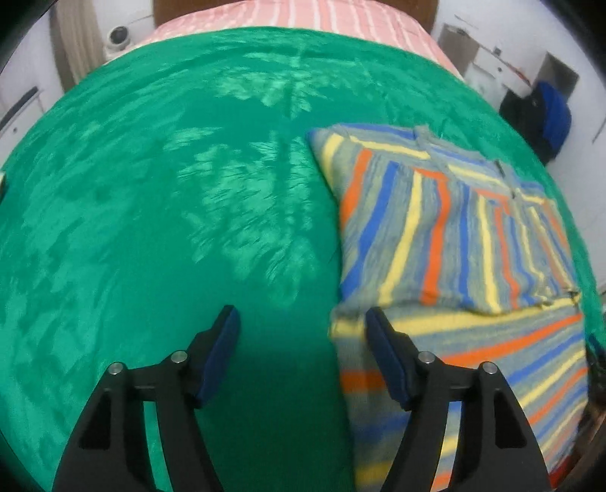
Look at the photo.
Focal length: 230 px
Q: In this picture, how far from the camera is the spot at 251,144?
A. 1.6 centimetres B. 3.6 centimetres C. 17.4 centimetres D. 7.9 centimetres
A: C
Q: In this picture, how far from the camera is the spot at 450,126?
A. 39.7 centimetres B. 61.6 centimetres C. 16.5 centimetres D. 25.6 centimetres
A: D
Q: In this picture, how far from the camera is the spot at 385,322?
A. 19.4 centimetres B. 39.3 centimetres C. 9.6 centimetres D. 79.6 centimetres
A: C
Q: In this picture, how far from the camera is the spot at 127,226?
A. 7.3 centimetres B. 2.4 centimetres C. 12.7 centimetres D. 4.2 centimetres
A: C
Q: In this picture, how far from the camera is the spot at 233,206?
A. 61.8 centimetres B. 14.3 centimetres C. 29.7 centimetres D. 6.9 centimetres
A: B
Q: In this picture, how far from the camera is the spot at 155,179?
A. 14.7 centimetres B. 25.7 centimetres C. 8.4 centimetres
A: A
